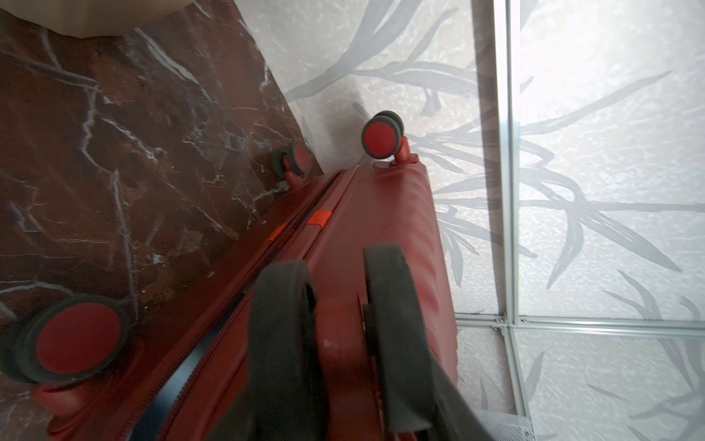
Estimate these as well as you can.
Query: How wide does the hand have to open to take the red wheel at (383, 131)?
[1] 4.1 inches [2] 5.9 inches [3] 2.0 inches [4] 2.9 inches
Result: 3
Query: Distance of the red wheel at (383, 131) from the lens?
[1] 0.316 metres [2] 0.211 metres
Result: 1
